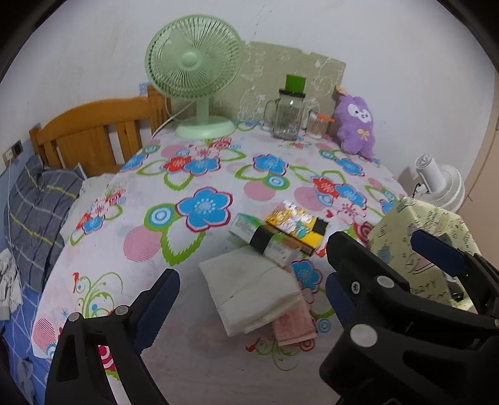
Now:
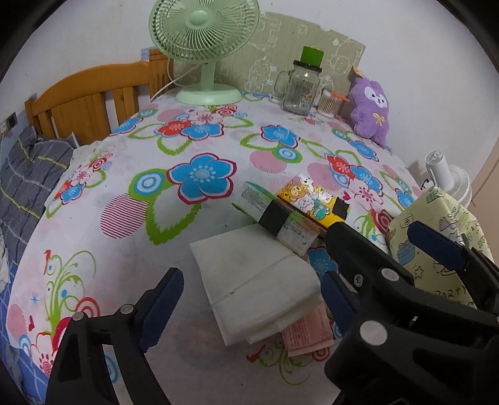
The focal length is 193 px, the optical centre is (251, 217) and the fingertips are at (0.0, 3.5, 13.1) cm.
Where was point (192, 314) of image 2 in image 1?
[201, 317]
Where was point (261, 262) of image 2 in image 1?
[252, 273]
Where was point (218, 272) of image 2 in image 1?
[221, 283]
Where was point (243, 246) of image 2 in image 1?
[239, 262]
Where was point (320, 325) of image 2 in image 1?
[303, 320]
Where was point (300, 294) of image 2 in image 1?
[281, 295]
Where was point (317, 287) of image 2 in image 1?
[294, 290]
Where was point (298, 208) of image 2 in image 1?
[283, 230]
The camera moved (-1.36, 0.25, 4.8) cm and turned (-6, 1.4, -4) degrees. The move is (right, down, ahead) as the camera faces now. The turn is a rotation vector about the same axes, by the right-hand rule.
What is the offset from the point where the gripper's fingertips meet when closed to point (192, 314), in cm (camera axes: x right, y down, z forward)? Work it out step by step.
Match in image 1: (201, 317)
Lens distortion: noticeable, but triangulation still works here
Without the rotation = (201, 317) rotated by (6, -1.4, 4) degrees = (192, 290)
Shift in y = 290 - 314 = -24 px
Pixels from centre = 290 - 217 = 73 px
Depth = (focal length * move down - pixels from centre * move ahead) / shift = (193 * 0.25 - 73 * 4.8) / (-24) = (48.25 - 350.4) / (-24) = -302.15 / (-24) = 12.6 cm
Right of the camera ~ -4.4 cm
Down from the camera ~ 7.3 cm
From the fingertips = (right, down, depth) - fingertips = (-4.4, 7.3, 12.6) - (0.0, 3.5, 13.1) = (-4.4, 3.8, -0.5) cm
If I closed now, would that point be between the fingertips? no
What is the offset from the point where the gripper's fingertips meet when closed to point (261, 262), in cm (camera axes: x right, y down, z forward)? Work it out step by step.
Match in image 1: (252, 273)
Lens distortion: small
Without the rotation = (252, 273) rotated by (6, -1.4, 4) degrees = (244, 251)
Shift in x = 244 - 261 = -17 px
Pixels from centre = 244 - 251 = -7 px
Depth = (focal length * move right - pixels from centre * move ahead) / shift = (193 * (-1.36) - (-7) * 4.8) / (-17) = (-262.48 - (-33.6)) / (-17) = -228.88 / (-17) = 13.5 cm
Right of the camera = (x - centre x) * depth / focal length = (261 - 251) * 13.5 / 193 = 0.7 cm
Down from the camera = (y - centre y) * depth / focal length = (262 - 217) * 13.5 / 193 = 3.1 cm
From the fingertips = (right, down, depth) - fingertips = (0.7, 3.1, 13.5) - (0.0, 3.5, 13.1) = (0.7, -0.4, 0.4) cm
If I closed now, would that point be between the fingertips? yes
